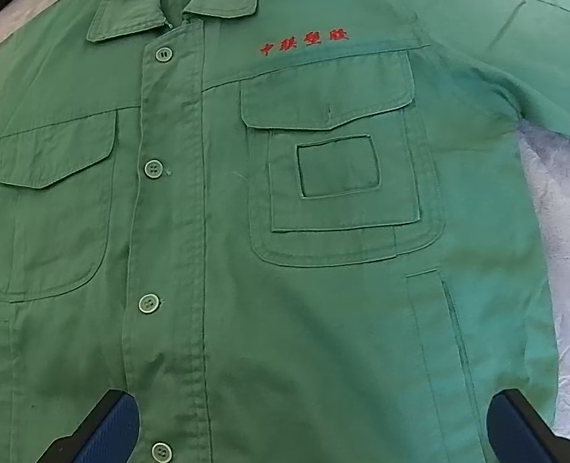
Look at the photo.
1. Distance between point x=234, y=179 and the green work jacket @ x=254, y=255 please
Give it in m.
0.058
2. Camera distance of point x=91, y=150, in m?
0.321
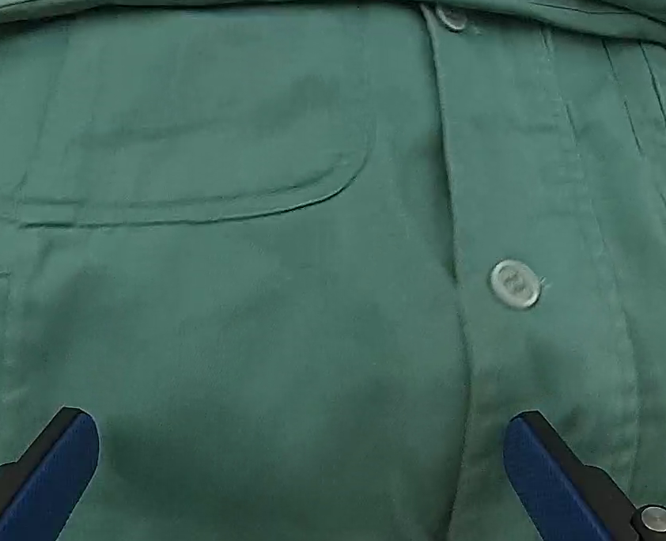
3. Distance between point x=386, y=62 and the green button-front jacket @ x=262, y=302 please
Give it in m.
0.095
4. Camera distance of point x=323, y=436, in m?
0.125
